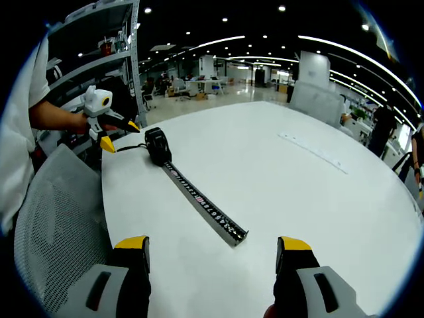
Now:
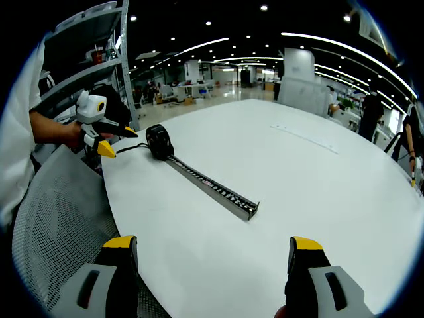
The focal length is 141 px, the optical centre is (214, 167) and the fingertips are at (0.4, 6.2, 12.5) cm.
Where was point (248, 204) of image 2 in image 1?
[237, 229]
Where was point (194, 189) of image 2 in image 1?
[186, 202]
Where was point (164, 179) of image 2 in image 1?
[158, 187]
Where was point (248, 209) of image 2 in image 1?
[236, 236]
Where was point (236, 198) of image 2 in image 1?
[226, 221]
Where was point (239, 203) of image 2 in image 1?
[228, 228]
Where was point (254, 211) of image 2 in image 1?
[242, 239]
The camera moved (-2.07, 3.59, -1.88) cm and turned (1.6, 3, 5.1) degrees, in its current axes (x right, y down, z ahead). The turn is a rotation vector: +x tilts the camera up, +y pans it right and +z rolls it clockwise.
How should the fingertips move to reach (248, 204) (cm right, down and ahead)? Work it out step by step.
Match in image 1: (237, 229)
Lens distortion: too large to triangulate
Depth by eye ≈ 20.4 cm
Right of the camera ≈ 5.1 cm
Down from the camera ≈ 5.5 cm
Offset = (right, down, depth) - fingertips = (5.1, 5.5, 20.4) - (0.4, 6.2, 12.5) = (4.7, -0.7, 7.9) cm
Between the fingers? no
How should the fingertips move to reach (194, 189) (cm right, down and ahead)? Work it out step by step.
Match in image 1: (186, 202)
Lens distortion: too large to triangulate
Depth by eye ≈ 25.7 cm
Right of the camera = (x - centre x) · depth / focal length = (194 - 214) · 25.7 / 141 = -3.6 cm
Down from the camera = (y - centre y) · depth / focal length = (189 - 167) · 25.7 / 141 = 4.0 cm
Offset = (right, down, depth) - fingertips = (-3.6, 4.0, 25.7) - (0.4, 6.2, 12.5) = (-4.0, -2.2, 13.2) cm
Between the fingers? no
